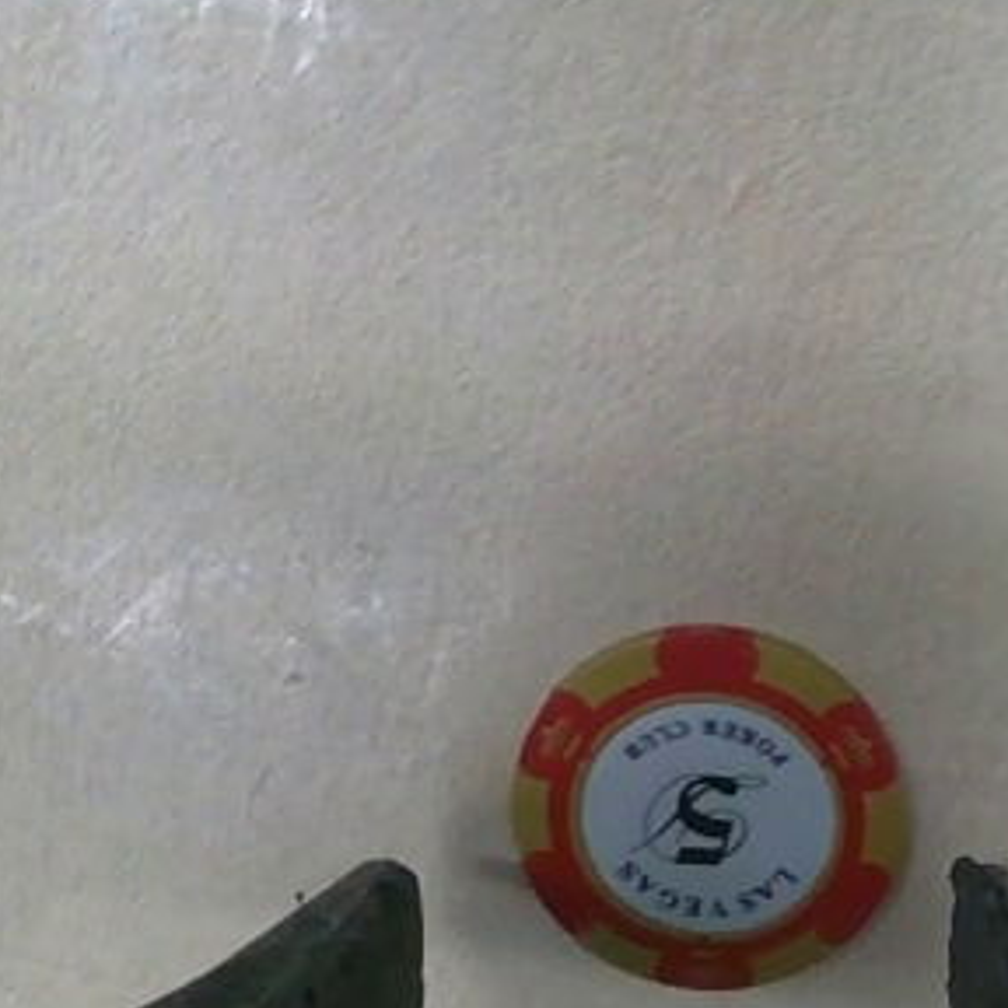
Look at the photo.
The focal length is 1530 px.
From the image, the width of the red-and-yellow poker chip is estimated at 0.04 metres.
